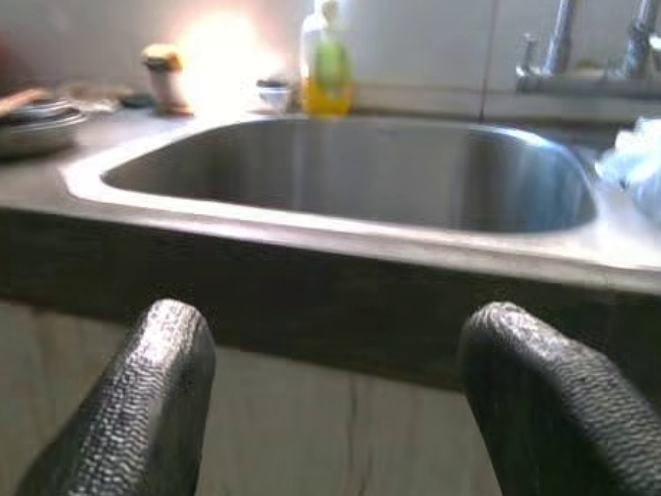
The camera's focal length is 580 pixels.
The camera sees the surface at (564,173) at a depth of 0.645 m.
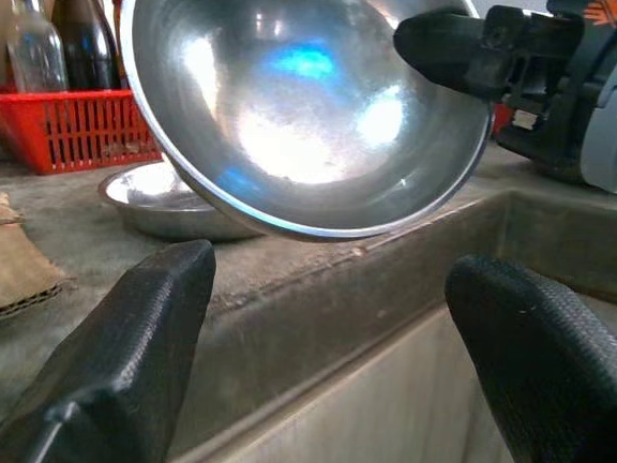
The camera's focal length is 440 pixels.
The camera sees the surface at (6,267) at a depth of 0.223 m.
